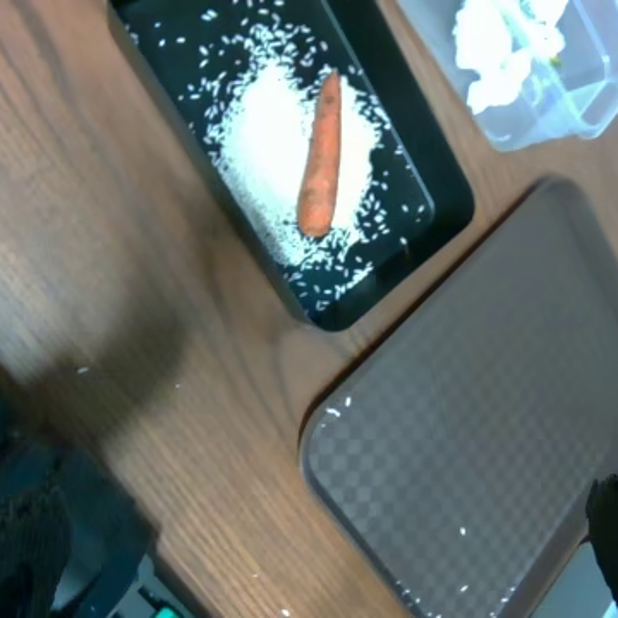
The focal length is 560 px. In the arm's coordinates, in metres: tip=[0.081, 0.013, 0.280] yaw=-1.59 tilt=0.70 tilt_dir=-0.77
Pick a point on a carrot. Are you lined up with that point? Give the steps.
Carrot: pixel (320, 155)
Spot straight below the gripper: (90, 374)
Error right in the picture ≈ 0.148 m
Error up in the picture ≈ 0.155 m
Picture right, in the arm's axes = (cos(yaw), sin(yaw)) = (cos(-1.59), sin(-1.59)) = (-0.019, -1.000)
Picture up, in the arm's axes = (-sin(yaw), cos(yaw)) = (1.000, -0.019)
Move = error right × picture right + error up × picture up = 0.148 × (-0.019, -1.000) + 0.155 × (1.000, -0.019) = (0.152, -0.151) m
Target = tip + move = (0.081, 0.013) + (0.152, -0.151) = (0.233, -0.138) m
Length of the move = √(0.152² + (-0.151)²) = 0.214 m
Lined up (within 0.02 m)? 0.214 ≥ 0.02, so no
